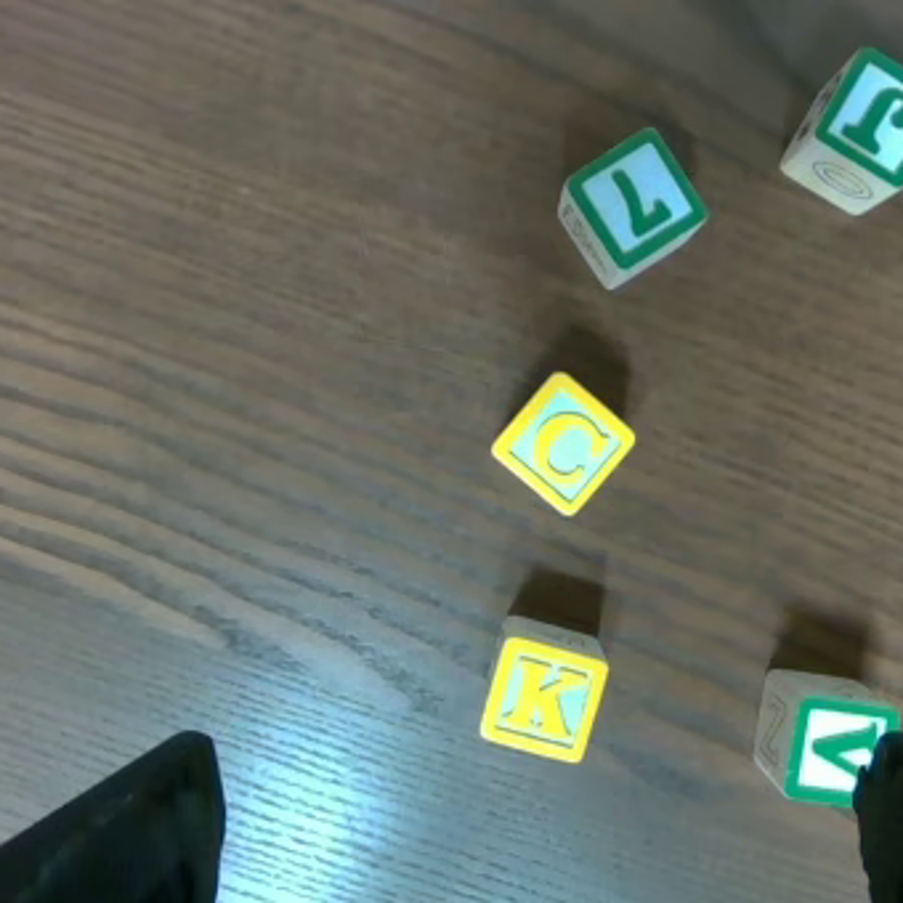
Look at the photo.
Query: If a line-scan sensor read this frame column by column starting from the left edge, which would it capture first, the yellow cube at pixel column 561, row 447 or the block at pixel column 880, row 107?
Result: the yellow cube
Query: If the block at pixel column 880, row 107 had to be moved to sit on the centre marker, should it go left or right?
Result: left
